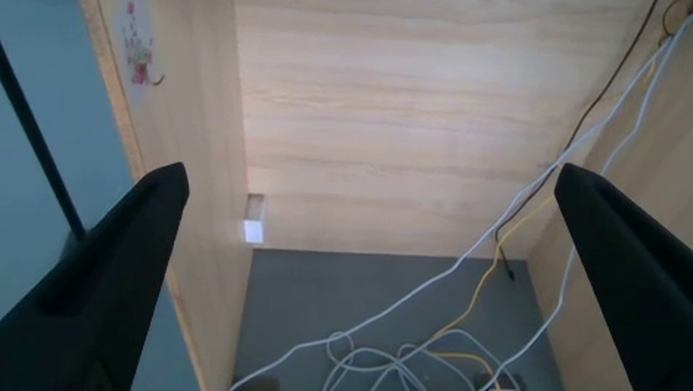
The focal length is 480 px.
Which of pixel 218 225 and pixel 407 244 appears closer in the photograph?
pixel 218 225

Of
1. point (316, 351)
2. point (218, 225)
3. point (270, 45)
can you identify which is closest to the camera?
point (218, 225)

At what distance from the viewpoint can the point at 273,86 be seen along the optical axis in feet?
3.21

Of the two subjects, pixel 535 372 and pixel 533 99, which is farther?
pixel 535 372

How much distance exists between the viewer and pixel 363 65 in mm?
956

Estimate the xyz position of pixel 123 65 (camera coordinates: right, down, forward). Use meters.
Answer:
(-0.167, -0.096, 0.374)

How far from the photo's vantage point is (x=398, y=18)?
35.05 inches

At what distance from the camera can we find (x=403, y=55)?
944 millimetres

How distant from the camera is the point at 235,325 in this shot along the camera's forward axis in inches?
43.02

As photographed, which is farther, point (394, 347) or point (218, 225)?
point (394, 347)

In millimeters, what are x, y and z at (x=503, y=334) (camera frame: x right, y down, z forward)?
(387, 347, 1243)

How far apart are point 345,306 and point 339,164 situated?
36.6cm

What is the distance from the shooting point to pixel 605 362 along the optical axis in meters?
1.04

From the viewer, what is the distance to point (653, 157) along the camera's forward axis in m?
0.93

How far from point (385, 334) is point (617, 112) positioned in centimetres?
70.4

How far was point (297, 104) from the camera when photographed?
1.01 metres

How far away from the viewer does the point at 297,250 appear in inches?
52.99

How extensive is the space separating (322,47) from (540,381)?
90.6 centimetres

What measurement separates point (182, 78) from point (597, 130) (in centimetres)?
88.3

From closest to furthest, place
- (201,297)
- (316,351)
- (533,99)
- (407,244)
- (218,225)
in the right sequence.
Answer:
(201,297), (218,225), (533,99), (316,351), (407,244)

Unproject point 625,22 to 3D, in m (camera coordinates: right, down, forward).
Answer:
(0.495, -0.305, 0.906)

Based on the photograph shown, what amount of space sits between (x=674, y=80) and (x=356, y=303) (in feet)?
2.67

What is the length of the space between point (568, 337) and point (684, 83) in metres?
0.61
